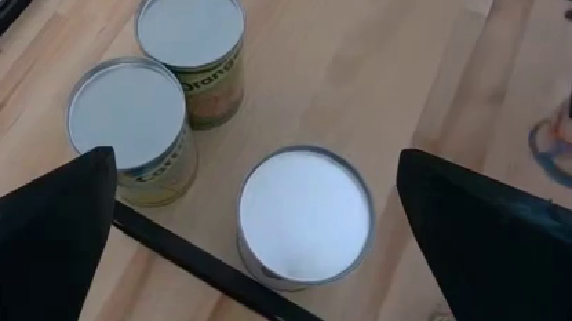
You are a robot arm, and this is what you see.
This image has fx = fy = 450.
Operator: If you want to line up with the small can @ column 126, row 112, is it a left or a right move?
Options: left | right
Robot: left
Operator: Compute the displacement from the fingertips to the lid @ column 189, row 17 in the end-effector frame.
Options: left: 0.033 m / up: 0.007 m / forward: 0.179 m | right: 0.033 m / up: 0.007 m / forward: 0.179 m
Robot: left: 0.033 m / up: 0.007 m / forward: 0.179 m
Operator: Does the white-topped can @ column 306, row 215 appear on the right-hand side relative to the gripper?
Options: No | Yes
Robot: Yes
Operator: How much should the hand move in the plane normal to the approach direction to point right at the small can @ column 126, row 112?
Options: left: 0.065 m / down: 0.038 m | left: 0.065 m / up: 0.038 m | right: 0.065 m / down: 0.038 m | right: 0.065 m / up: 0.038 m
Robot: left: 0.065 m / down: 0.038 m
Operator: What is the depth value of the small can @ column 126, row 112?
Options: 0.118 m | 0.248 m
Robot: 0.248 m
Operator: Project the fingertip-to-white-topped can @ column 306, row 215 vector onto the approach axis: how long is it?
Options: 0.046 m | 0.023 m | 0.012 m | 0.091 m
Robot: 0.091 m
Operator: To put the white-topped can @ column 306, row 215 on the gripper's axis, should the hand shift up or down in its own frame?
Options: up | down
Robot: down
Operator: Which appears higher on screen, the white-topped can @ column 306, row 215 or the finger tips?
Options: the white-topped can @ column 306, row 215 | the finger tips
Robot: the finger tips
